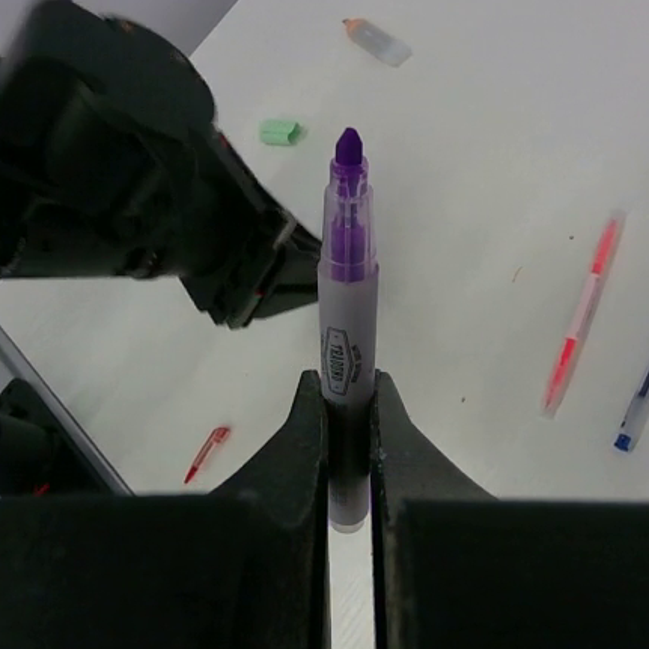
End to end, the translucent purple pen cap spans about 26 mm.
Of the red pen near [578, 327] and the translucent purple pen cap, the one with the larger depth is the red pen.
